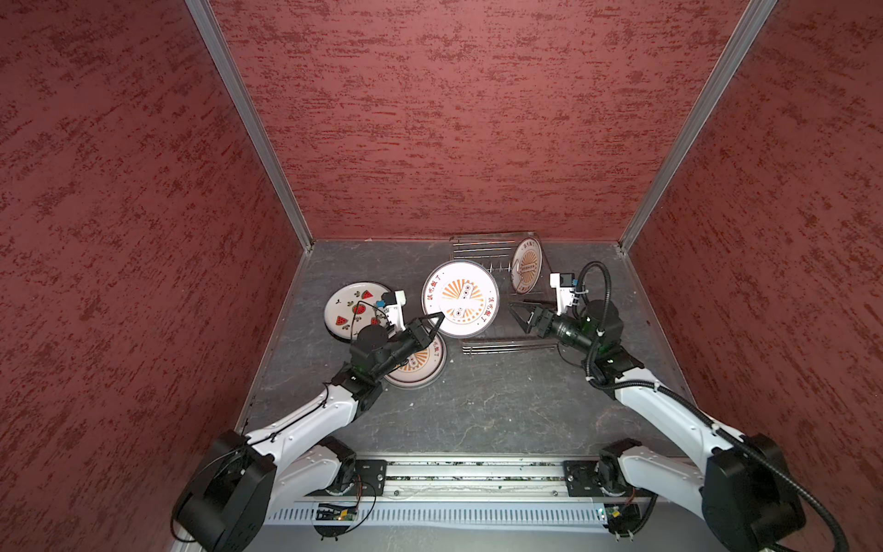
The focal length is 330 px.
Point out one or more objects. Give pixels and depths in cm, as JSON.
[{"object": "aluminium base rail", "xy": [406, 480], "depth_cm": 76.3}]
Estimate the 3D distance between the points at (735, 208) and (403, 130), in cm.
86.9
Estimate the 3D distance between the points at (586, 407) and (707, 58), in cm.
92.3
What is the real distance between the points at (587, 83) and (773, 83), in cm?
37.8
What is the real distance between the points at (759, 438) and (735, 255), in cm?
52.7
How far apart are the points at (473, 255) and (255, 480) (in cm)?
92.0
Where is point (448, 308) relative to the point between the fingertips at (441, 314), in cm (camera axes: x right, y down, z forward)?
1.6, -1.4, 0.1
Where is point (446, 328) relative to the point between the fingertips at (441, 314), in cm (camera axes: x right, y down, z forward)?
1.2, 3.1, -1.1
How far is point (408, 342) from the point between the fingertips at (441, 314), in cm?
11.4
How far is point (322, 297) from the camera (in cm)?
108.0
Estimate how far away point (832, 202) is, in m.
0.603
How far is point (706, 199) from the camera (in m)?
0.898
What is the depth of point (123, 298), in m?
0.569
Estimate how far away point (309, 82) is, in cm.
85.2
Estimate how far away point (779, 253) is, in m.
0.694
